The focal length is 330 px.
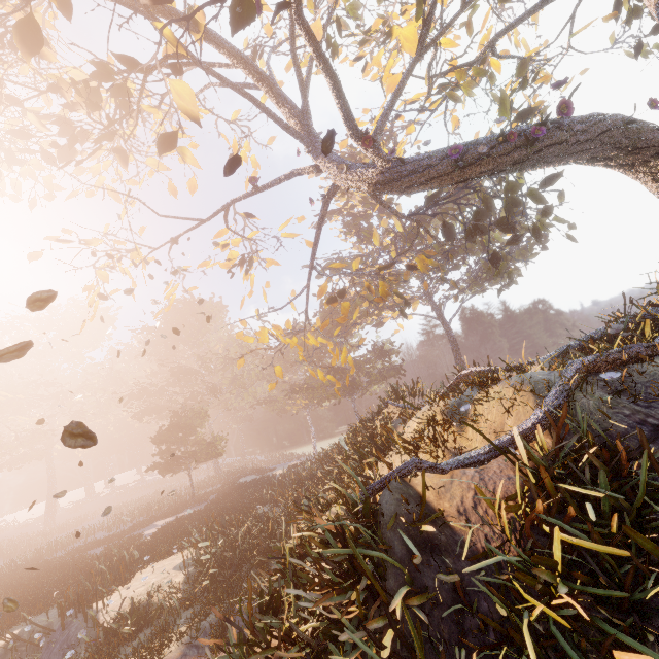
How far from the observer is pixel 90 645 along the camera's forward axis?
1095cm

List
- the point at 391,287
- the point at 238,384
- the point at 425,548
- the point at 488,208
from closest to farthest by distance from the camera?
the point at 425,548, the point at 488,208, the point at 391,287, the point at 238,384

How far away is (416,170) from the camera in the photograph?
8.17 metres

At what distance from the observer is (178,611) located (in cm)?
1142

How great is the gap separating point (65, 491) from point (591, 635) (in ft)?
44.9

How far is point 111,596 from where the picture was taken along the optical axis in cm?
1365

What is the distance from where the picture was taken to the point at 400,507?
436cm

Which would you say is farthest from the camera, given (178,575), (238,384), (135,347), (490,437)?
(135,347)

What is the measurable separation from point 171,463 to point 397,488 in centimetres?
3139

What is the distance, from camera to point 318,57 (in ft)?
25.1

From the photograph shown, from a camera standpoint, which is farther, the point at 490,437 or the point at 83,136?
the point at 83,136

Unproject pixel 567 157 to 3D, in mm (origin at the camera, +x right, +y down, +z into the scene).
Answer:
(5731, -4147, 7922)

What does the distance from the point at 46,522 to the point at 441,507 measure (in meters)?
68.1

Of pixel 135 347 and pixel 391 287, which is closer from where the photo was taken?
pixel 391 287

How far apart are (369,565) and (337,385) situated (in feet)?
48.0

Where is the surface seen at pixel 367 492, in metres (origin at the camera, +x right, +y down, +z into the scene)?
(0.57, 2.46, 4.96)

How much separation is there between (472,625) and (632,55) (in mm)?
25927

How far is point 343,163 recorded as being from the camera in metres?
9.92

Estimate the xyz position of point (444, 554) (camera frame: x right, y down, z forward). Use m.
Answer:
(1.38, 2.71, 3.96)

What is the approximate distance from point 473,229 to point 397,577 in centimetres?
1382

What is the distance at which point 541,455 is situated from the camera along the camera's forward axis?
16.0 ft

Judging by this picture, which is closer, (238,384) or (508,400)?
(508,400)

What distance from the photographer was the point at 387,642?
3.35 metres
